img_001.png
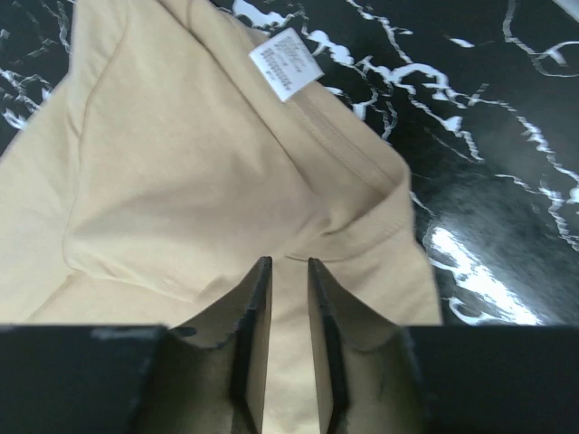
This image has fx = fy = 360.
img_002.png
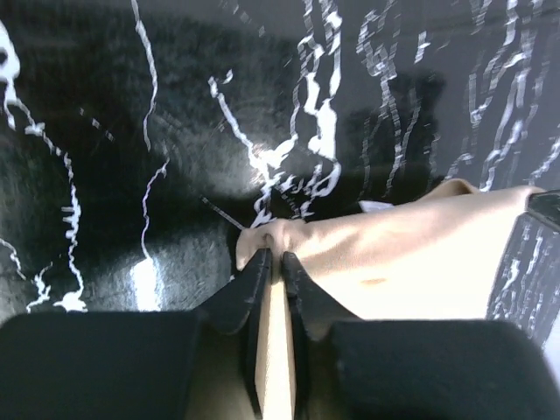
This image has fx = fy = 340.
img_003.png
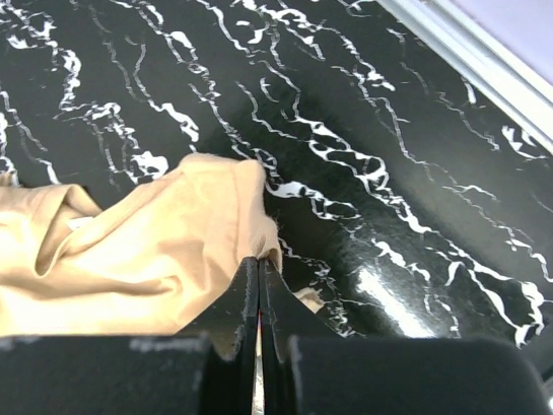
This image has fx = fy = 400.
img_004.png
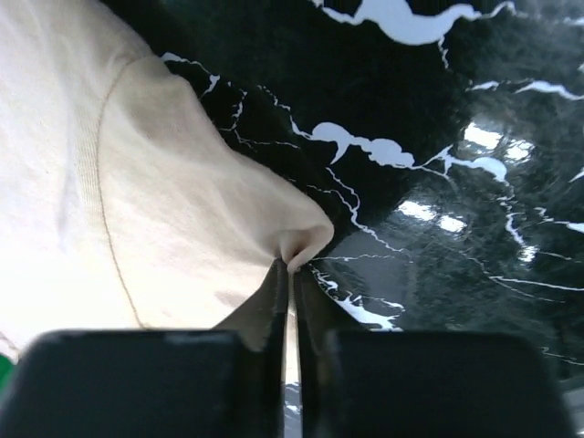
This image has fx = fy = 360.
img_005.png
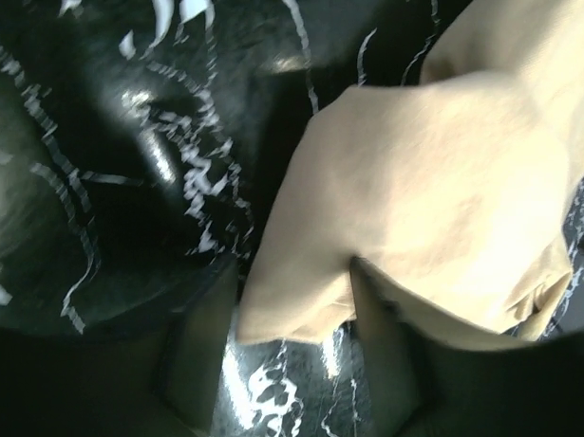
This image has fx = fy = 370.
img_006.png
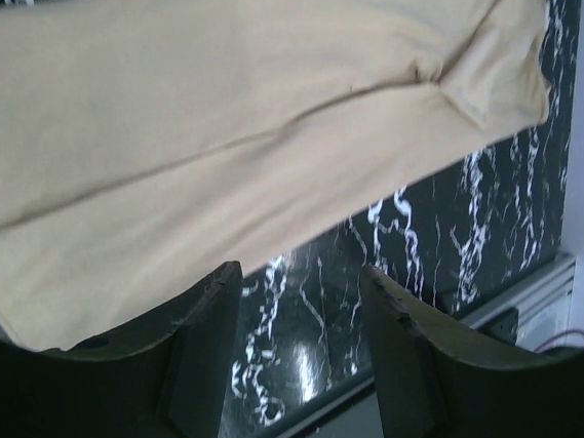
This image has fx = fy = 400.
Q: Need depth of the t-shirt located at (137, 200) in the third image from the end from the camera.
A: Approx. 14.0 centimetres.
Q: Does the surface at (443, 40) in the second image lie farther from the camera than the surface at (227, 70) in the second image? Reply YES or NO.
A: YES.
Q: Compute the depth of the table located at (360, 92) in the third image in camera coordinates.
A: Approx. 36.5 centimetres.
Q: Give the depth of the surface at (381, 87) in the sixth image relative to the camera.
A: Approx. 38.3 centimetres.
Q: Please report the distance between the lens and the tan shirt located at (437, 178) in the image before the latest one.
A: Approx. 12.8 centimetres.
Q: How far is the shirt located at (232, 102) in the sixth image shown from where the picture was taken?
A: Approx. 30.8 centimetres.
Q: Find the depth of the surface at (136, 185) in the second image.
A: Approx. 13.6 centimetres.
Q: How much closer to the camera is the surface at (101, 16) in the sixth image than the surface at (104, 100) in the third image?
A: 15.7 centimetres.
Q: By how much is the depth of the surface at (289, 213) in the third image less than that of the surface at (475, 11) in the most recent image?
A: 6.6 centimetres.
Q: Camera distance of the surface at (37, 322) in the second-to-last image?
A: Approx. 12.2 centimetres.
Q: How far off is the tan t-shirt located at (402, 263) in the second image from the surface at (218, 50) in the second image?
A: Approx. 13.8 centimetres.
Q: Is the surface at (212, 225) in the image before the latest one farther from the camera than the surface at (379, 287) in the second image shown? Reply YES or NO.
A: NO.
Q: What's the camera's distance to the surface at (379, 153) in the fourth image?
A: Approx. 9.9 centimetres.
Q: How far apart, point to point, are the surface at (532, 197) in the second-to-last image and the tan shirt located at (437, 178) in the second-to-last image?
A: Approx. 5.0 centimetres.
